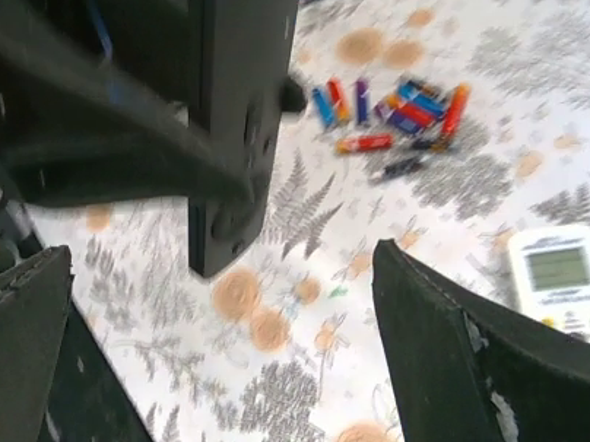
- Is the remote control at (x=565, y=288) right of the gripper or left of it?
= right
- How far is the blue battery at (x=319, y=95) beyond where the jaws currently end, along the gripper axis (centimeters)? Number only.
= 29.0
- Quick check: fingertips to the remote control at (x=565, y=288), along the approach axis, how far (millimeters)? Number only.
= 80
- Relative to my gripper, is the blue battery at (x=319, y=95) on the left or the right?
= right
